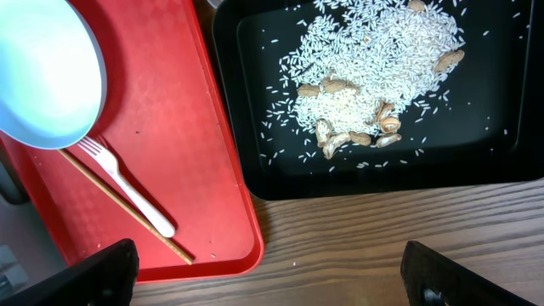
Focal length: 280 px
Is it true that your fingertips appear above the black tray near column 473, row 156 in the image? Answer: No.
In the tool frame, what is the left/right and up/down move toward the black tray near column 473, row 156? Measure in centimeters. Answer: Shift 19.5 centimeters to the right and 4.2 centimeters down.
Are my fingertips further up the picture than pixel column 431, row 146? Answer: No.
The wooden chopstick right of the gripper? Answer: no
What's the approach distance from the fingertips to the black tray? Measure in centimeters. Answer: The black tray: 16.8 centimeters.
